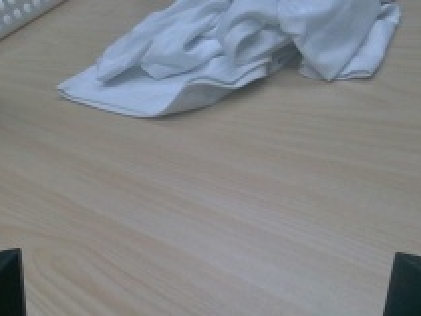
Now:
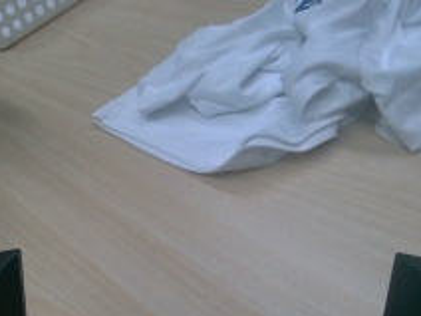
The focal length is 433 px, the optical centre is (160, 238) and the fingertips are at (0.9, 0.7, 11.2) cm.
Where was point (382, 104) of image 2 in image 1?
[299, 42]
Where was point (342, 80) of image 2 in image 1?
[266, 28]
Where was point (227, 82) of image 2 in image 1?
[171, 45]
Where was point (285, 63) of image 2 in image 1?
[220, 26]
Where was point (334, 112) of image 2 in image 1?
[262, 54]
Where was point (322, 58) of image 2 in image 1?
[247, 9]
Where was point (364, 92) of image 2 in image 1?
[284, 35]
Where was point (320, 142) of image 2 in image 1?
[252, 80]
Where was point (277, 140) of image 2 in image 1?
[215, 80]
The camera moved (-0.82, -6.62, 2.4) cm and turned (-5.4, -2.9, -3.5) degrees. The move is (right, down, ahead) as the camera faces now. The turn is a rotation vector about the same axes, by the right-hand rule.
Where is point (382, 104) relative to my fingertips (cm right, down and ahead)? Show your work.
Same point in image 1: (299, 42)
Lens distortion: small
With the camera's turn undone = (299, 42) rotated by (5.4, 2.9, 3.5) degrees = (345, -4)
Disparity in y = -4 − 104 = -108 px
Pixels from centre = -4 − 238 = -242 px
Depth = (focal length × move down − pixels from centre × move ahead) / disparity = (433 × (-6.62) − (-242) × 2.4) / (-108) = (-2866.46 − (-580.8)) / (-108) = -2285.66 / (-108) = 21.2 cm
Right of the camera = (x − centre x) × depth / focal length = (382 − 160) × 21.2 / 433 = 10.9 cm
Down from the camera = (y − centre y) × depth / focal length = (104 − 238) × 21.2 / 433 = -6.6 cm
From the fingertips = (right, down, depth) − fingertips = (10.9, -6.6, 21.2) − (0.9, 0.7, 11.2) = (10.0, -7.3, 10.0) cm
Would the fingertips close on that exact spot? no
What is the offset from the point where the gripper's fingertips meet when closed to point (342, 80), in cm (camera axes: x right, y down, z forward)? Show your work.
Same point in image 1: (266, 28)
Lens distortion: small
With the camera's turn undone = (266, 28) rotated by (5.4, 2.9, 3.5) degrees = (311, -20)
Disparity in y = -20 − 80 = -100 px
Pixels from centre = -20 − 238 = -258 px
Depth = (focal length × move down − pixels from centre × move ahead) / disparity = (433 × (-6.62) − (-258) × 2.4) / (-100) = (-2866.46 − (-619.2)) / (-100) = -2247.26 / (-100) = 22.5 cm
Right of the camera = (x − centre x) × depth / focal length = (342 − 160) × 22.5 / 433 = 9.5 cm
Down from the camera = (y − centre y) × depth / focal length = (80 − 238) × 22.5 / 433 = -8.2 cm
From the fingertips = (right, down, depth) − fingertips = (9.5, -8.2, 22.5) − (0.9, 0.7, 11.2) = (8.6, -8.9, 11.3) cm
Would the fingertips close on that exact spot? no
